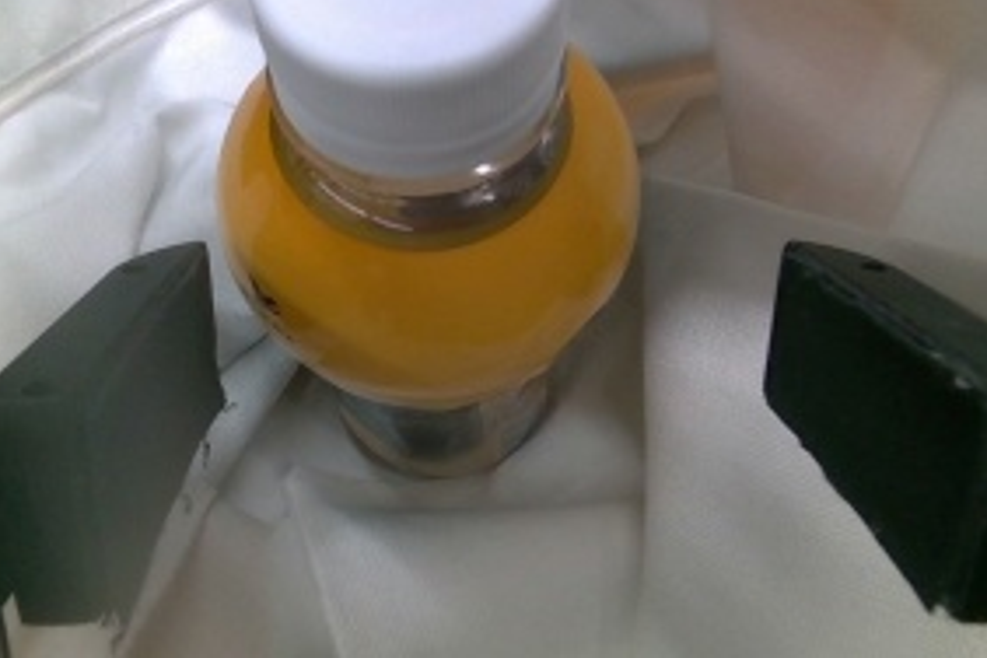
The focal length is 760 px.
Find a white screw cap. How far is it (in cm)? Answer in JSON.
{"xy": [428, 152], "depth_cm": 7.2}
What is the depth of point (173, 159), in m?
0.186
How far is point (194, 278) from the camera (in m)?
0.091
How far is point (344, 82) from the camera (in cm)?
6.4
